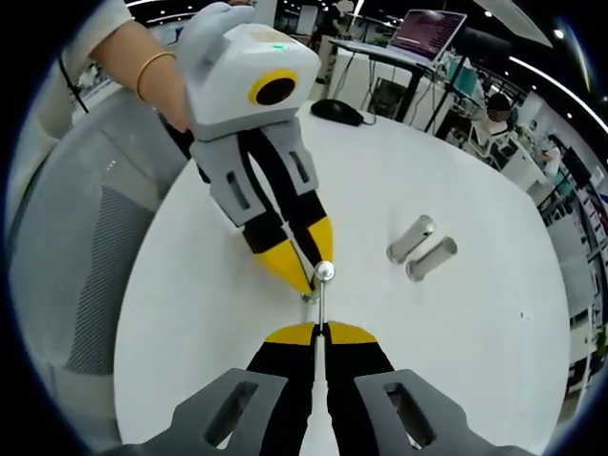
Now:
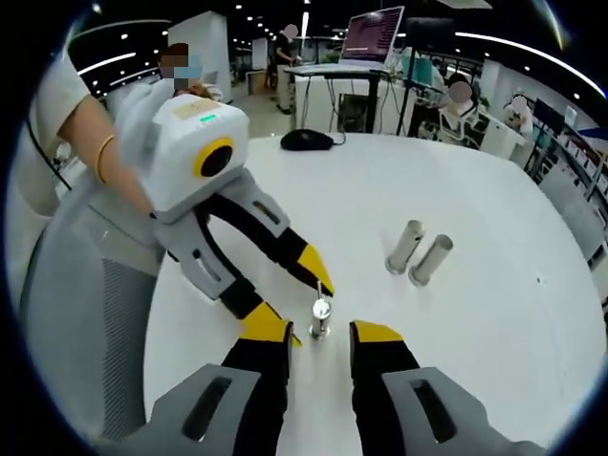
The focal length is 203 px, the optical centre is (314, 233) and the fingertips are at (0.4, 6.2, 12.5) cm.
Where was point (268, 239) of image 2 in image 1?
[289, 194]
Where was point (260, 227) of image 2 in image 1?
[287, 179]
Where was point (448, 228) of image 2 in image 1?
[456, 233]
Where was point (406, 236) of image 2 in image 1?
[415, 229]
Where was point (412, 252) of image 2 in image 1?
[416, 246]
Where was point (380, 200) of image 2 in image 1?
[396, 188]
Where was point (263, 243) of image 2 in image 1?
[282, 197]
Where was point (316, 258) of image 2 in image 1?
[329, 233]
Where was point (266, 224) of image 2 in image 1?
[293, 178]
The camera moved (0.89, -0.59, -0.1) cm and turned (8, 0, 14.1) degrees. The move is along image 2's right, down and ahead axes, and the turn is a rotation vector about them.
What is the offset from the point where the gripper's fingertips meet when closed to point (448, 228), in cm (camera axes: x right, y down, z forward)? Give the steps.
In image 1: (456, 233)
Lens distortion: too large to triangulate
Estimated depth ≈ 25.7 cm
Right of the camera ≈ 20.1 cm
Down from the camera ≈ -0.7 cm
From the fingertips = (right, down, depth) - fingertips = (20.1, -0.7, 25.7) - (0.4, 6.2, 12.5) = (19.7, -6.9, 13.2) cm
Between the fingers? no
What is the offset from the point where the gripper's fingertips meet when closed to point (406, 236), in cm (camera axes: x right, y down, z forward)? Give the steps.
In image 1: (415, 229)
Lens distortion: small
With the camera's turn undone = (415, 229) rotated by (-8, 0, -14.1) degrees = (414, 233)
Shift in x = 414 - 406 = 8 px, too small to triangulate
Estimated depth ≈ 17.5 cm
Right of the camera ≈ 8.5 cm
Down from the camera ≈ 0.3 cm
From the fingertips = (right, down, depth) - fingertips = (8.5, 0.3, 17.5) - (0.4, 6.2, 12.5) = (8.1, -5.9, 5.0) cm
Between the fingers? no
